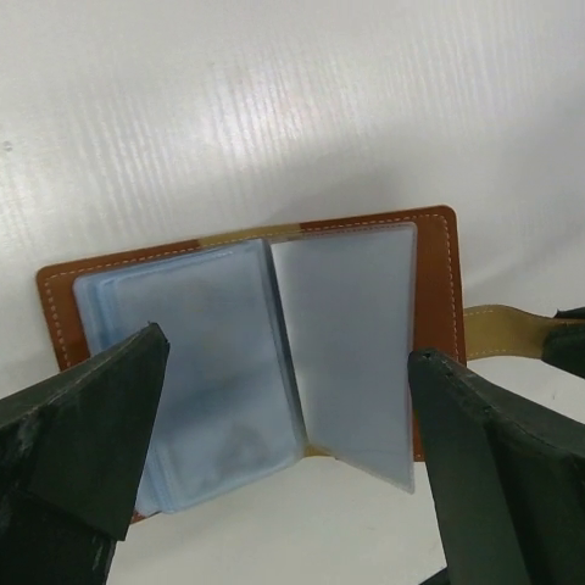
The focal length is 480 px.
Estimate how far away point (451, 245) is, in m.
0.17
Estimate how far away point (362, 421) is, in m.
0.17
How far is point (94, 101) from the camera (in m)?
0.16
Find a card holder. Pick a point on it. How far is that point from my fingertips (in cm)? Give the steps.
Where the fingertips would meet: pixel (283, 358), depth: about 14.9 cm
Card holder: pixel (291, 323), depth: about 19.2 cm
Ahead = object depth - fingertip depth = 19.2 - 14.9 = 4.3 cm
Right of the fingertips: about 0.1 cm
Down from the fingertips: about -0.9 cm
Straight-line distance = sqrt(ahead^2 + right^2 + down^2) = sqrt(4.3^2 + 0.1^2 + (-0.9)^2) = 4.4 cm
